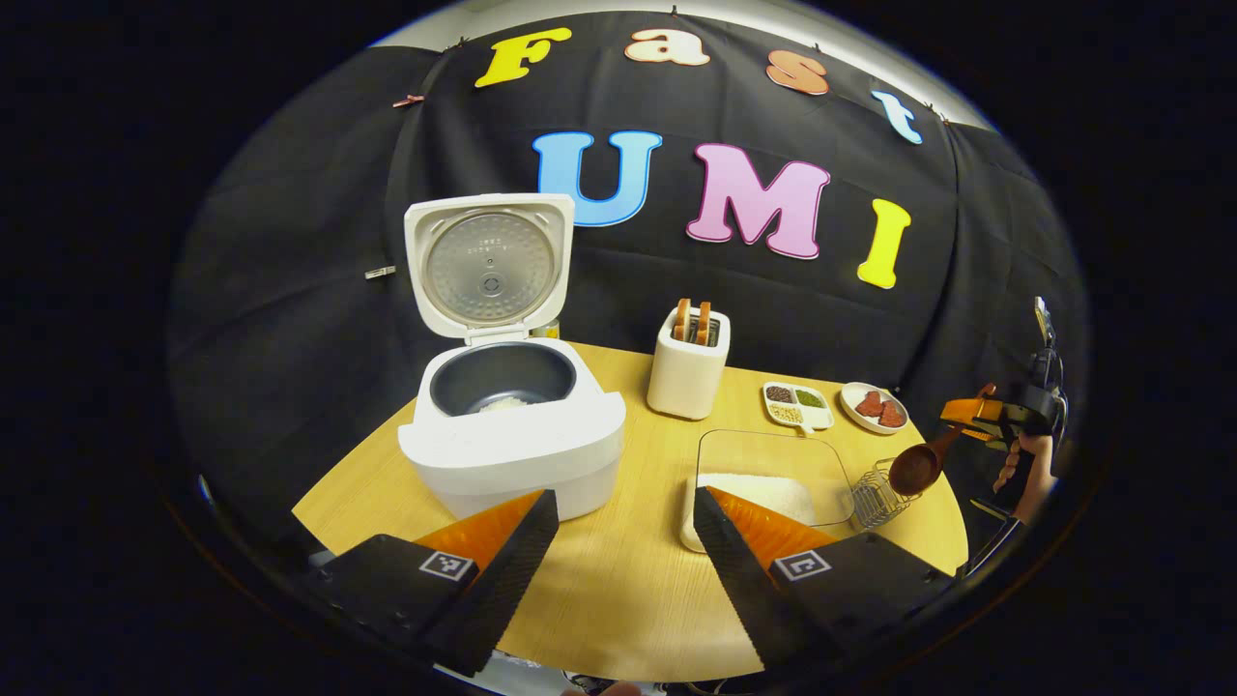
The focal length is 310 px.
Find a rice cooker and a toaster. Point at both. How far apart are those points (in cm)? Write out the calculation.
Rice cooker: pixel (513, 445), depth ~ 22.9 cm
Toaster: pixel (688, 372), depth ~ 48.5 cm
Offset across the image ~ 20.0 cm
Depth offset = 48.5 - 22.9 = 25.6 cm
Straight-line distance = sqrt(offset across the image**2 + depth offset**2) = sqrt(20.0**2 + 25.6**2) = 32.5 cm
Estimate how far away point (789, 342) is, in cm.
71.4
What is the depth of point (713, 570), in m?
0.266
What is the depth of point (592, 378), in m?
0.400
